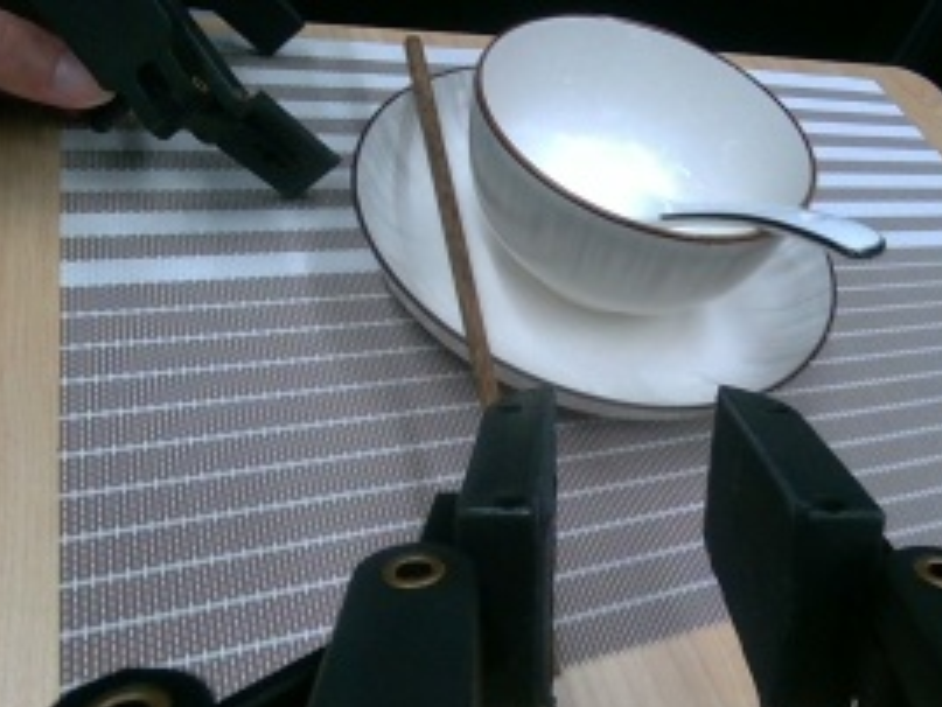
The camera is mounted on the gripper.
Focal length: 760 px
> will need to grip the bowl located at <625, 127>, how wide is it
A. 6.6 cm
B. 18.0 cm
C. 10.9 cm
C. 10.9 cm
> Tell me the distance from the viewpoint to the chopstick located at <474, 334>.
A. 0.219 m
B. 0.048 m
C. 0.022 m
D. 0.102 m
A. 0.219 m
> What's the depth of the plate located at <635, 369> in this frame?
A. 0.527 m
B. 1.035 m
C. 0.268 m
C. 0.268 m
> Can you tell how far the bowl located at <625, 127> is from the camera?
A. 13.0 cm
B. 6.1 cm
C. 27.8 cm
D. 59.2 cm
C. 27.8 cm
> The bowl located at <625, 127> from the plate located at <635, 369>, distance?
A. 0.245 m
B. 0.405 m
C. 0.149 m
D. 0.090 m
D. 0.090 m
